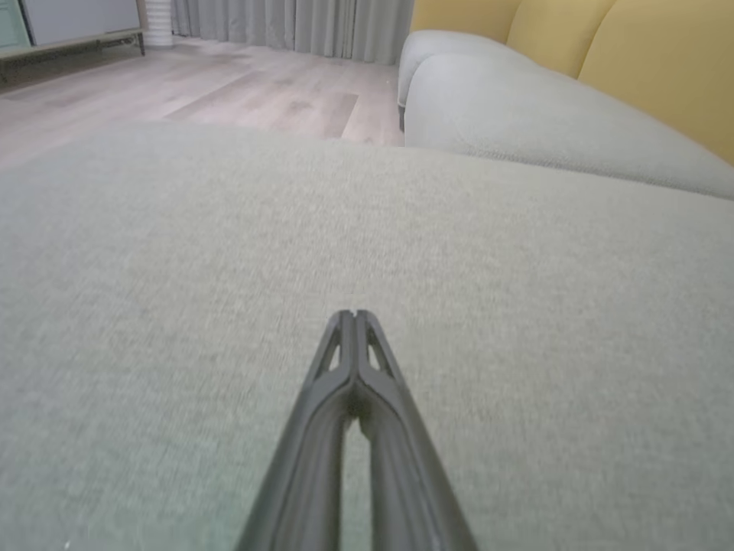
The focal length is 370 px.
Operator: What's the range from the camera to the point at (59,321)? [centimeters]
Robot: The picture puts the point at (59,321) at a depth of 15.8 centimetres.
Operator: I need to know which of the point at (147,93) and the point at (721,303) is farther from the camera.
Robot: Of the pair the point at (147,93) and the point at (721,303), the one farther out is the point at (147,93).
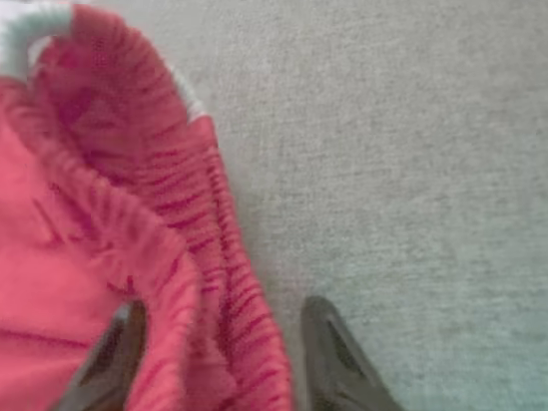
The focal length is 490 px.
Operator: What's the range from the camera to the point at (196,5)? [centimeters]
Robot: The picture puts the point at (196,5) at a depth of 23.0 centimetres.
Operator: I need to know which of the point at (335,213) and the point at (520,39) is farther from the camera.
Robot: Of the pair the point at (335,213) and the point at (520,39), the one farther out is the point at (520,39).
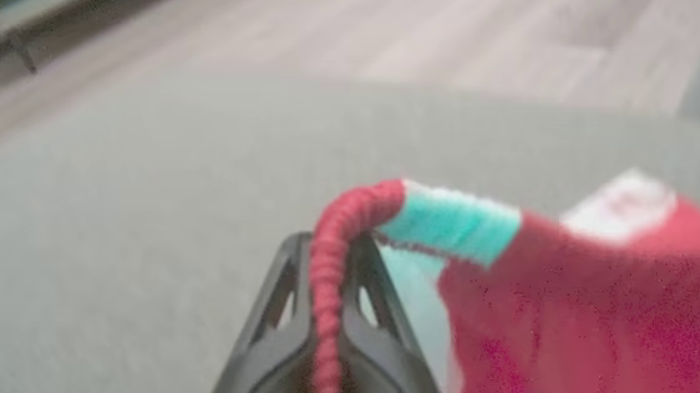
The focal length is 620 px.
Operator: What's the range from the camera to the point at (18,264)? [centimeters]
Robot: The picture puts the point at (18,264) at a depth of 28.8 centimetres.
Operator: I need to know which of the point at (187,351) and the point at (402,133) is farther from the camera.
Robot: Of the pair the point at (187,351) and the point at (402,133), the one farther out is the point at (402,133).
